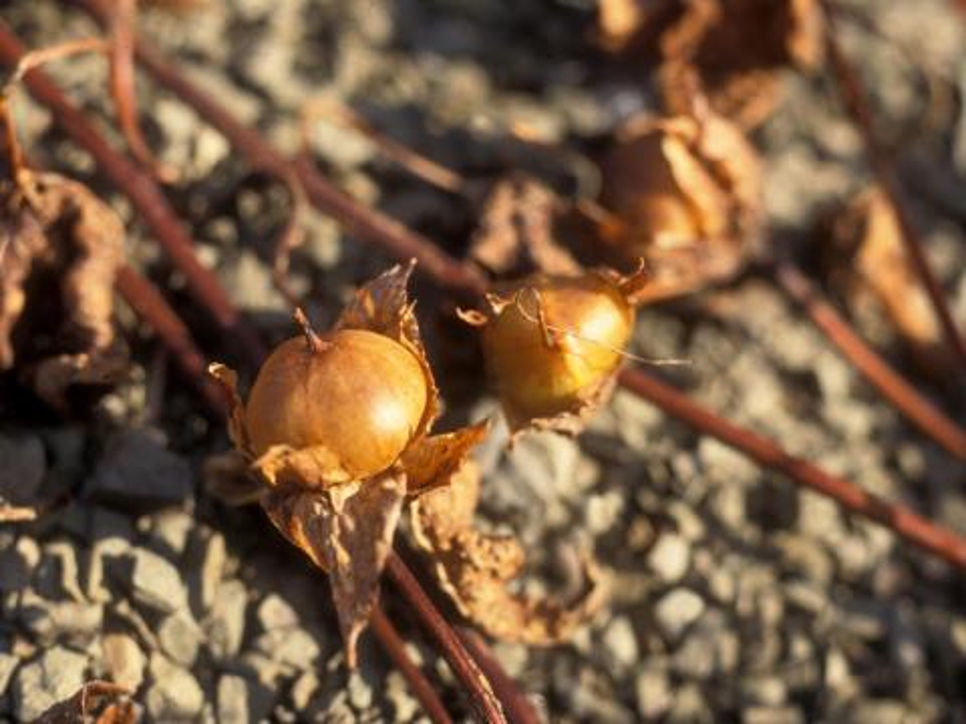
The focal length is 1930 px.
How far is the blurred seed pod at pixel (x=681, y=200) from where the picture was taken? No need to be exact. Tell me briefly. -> Approximately 12cm.
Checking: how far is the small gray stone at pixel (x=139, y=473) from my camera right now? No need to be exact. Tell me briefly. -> Maybe 11cm.
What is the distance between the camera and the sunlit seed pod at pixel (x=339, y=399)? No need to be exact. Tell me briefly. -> 10cm or so.
